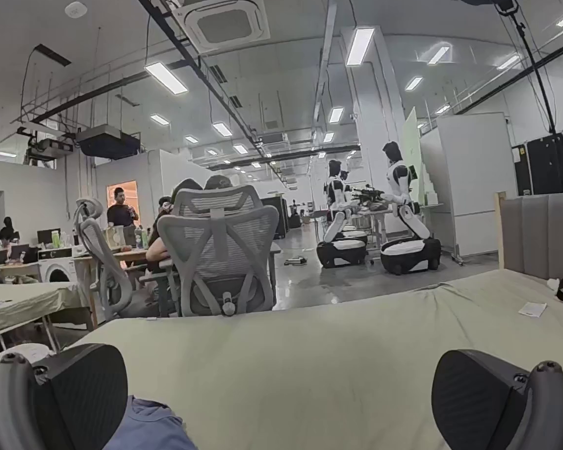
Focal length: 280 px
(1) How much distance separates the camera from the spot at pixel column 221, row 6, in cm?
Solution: Somewhere near 240.6 cm.
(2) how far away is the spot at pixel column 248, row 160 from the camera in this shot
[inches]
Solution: The camera is 307.9 in from the spot at pixel column 248, row 160.
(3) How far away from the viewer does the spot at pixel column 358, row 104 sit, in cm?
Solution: Roughly 588.0 cm from the viewpoint.
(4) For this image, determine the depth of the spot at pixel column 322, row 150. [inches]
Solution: Looks like 292.6 in.
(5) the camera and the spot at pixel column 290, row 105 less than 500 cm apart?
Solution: No
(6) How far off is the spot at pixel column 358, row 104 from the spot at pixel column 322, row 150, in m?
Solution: Looks like 1.834 m.
